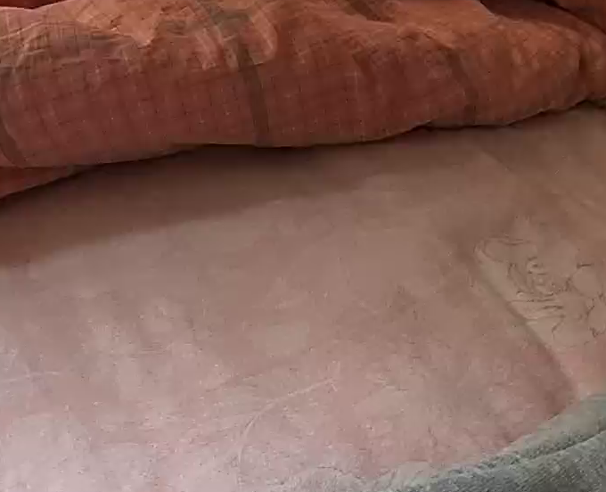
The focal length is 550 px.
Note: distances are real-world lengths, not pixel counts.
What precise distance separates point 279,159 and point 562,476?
20.5 cm

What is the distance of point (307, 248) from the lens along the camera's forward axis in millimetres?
229

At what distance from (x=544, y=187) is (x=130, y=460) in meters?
0.237

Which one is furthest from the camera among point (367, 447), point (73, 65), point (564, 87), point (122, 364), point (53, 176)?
point (564, 87)

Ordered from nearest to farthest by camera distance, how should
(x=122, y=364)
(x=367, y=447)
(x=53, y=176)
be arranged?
(x=367, y=447)
(x=122, y=364)
(x=53, y=176)

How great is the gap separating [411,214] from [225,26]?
0.410 ft

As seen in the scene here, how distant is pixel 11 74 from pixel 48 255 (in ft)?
0.277

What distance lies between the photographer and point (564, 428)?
0.428 ft

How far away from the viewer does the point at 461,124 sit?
301 millimetres

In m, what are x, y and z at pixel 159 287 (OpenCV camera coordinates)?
(-0.057, 0.015, 0.212)

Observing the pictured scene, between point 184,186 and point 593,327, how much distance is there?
0.636 ft

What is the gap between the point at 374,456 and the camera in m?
0.158

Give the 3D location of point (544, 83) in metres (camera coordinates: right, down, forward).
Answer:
(0.143, -0.109, 0.309)

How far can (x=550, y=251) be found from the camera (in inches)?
9.25

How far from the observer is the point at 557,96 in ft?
1.049

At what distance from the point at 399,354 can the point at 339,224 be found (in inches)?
2.88

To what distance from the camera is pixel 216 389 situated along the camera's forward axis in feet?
0.583

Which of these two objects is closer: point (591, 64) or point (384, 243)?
point (384, 243)

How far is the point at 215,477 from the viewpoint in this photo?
15.4cm

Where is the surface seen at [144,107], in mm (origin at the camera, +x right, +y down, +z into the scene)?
(-71, -65, 236)

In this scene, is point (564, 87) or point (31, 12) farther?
point (564, 87)

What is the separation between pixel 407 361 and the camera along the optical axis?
0.187 meters
